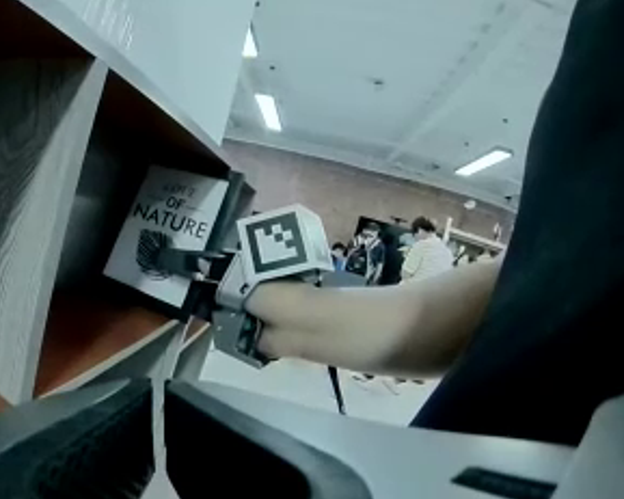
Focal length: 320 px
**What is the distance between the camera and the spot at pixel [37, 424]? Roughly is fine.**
Roughly 6 cm.

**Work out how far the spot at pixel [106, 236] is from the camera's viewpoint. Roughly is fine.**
Roughly 38 cm.

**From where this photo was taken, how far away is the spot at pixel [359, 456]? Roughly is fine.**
Roughly 8 cm.

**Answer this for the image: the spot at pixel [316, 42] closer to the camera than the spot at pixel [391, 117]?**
Yes.

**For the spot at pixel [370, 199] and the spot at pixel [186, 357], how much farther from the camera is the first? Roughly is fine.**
Roughly 444 cm.

